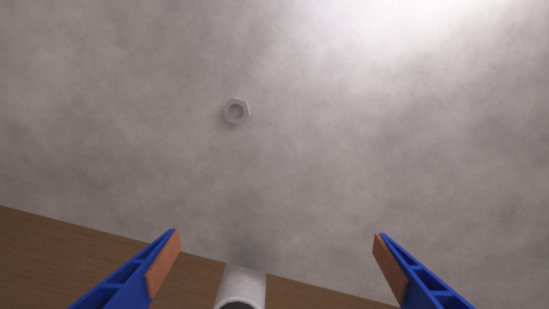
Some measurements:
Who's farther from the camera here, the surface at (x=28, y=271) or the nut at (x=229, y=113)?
surface at (x=28, y=271)
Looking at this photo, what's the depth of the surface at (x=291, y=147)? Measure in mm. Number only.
354
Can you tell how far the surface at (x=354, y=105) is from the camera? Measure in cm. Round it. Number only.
34
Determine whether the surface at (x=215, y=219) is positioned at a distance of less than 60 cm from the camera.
yep
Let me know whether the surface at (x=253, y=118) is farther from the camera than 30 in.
nope
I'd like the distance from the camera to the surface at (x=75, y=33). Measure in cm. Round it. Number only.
31
